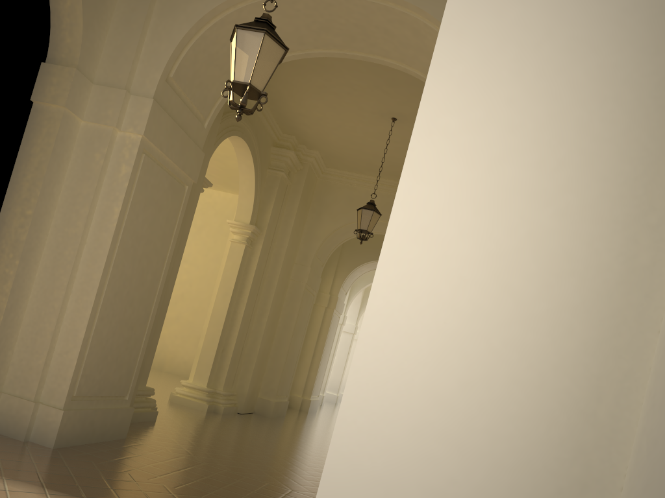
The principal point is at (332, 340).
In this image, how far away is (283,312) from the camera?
48.3 feet

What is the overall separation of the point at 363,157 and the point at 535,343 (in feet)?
42.6

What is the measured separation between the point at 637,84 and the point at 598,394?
0.61 m

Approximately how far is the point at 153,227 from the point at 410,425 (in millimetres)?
6564

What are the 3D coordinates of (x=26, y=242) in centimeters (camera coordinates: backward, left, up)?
(-603, 325, 103)

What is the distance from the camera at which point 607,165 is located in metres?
1.11

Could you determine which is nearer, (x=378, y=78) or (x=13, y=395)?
(x=13, y=395)

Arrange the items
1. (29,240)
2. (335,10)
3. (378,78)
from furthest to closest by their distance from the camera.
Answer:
(378,78) → (335,10) → (29,240)

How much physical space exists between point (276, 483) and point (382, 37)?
5655mm

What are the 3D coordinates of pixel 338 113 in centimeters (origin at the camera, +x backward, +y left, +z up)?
(-1143, -11, 455)

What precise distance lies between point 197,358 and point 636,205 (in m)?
12.6

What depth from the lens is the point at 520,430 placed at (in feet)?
3.58

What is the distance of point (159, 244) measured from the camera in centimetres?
728

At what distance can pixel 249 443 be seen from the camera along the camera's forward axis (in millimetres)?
9744

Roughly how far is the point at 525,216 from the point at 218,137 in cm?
1014

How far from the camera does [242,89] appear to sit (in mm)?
4461

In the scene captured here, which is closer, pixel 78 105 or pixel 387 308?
pixel 387 308

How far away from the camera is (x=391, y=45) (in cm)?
691

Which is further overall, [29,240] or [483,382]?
[29,240]

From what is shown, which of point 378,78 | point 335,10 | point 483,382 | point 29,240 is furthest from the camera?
point 378,78

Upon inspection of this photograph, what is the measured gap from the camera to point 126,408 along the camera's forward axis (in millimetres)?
7404

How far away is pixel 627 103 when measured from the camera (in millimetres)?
1117

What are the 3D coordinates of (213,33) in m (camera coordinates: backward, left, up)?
(-6.66, 1.40, 3.59)
